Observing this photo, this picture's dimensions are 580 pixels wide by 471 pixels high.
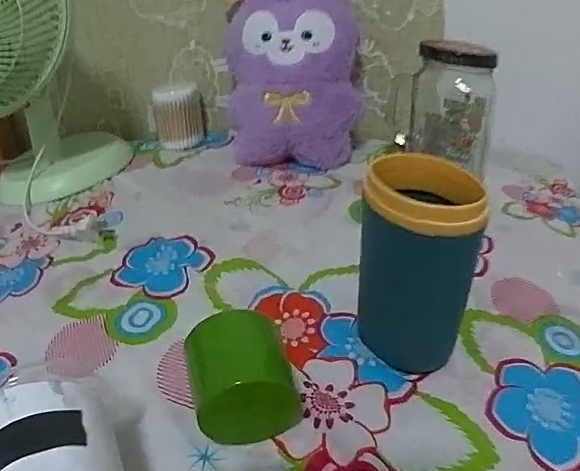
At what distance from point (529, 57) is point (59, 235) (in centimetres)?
54.0

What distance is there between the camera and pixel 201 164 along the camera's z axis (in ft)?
1.798

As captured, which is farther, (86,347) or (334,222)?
(334,222)

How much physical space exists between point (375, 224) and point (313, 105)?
27.8cm

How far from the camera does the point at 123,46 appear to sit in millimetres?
581

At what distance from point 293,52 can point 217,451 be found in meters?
0.387

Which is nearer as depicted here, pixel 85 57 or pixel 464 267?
pixel 464 267

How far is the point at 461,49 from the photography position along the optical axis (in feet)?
1.352

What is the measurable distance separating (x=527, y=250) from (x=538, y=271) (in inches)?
1.21

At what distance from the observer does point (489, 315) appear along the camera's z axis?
0.314 meters

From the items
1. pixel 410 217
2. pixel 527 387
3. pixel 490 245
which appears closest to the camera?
pixel 410 217

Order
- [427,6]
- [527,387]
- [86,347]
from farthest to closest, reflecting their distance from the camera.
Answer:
[427,6], [86,347], [527,387]

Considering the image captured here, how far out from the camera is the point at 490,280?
1.148 ft

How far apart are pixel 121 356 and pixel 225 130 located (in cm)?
40.0

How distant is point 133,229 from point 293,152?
0.603 ft

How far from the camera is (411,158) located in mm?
267

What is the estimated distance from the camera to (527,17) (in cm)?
49.7

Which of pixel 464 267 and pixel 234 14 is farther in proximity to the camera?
pixel 234 14

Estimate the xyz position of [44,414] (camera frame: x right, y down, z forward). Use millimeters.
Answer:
(-98, 67, 172)

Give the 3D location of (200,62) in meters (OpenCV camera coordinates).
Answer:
(-0.105, -0.217, 0.585)

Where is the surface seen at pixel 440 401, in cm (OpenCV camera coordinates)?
(8.3, 8.7, 25.2)

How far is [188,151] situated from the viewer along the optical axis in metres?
0.588

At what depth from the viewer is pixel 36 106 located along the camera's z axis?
50.9cm
